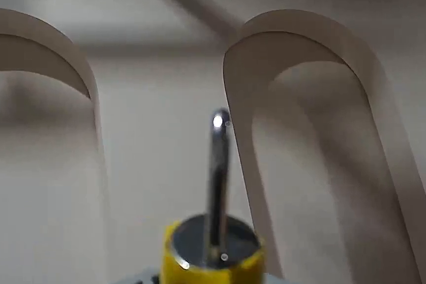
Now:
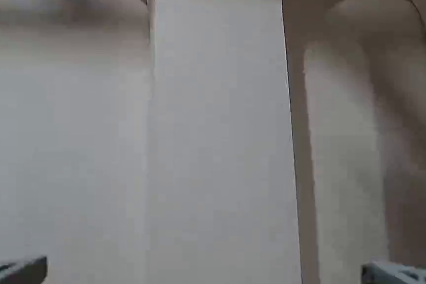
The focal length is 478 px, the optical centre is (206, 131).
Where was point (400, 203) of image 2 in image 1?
[365, 264]
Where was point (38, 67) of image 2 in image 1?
out of view
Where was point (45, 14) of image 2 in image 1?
out of view
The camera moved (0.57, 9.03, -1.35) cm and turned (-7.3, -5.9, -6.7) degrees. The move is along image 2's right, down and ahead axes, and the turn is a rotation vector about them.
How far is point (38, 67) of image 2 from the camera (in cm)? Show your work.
Same point in image 1: out of view, so can't triangulate
Estimated depth ≈ 178.2 cm
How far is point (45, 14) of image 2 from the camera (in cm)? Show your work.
Same point in image 1: out of view, so can't triangulate
Estimated depth ≈ 183.5 cm
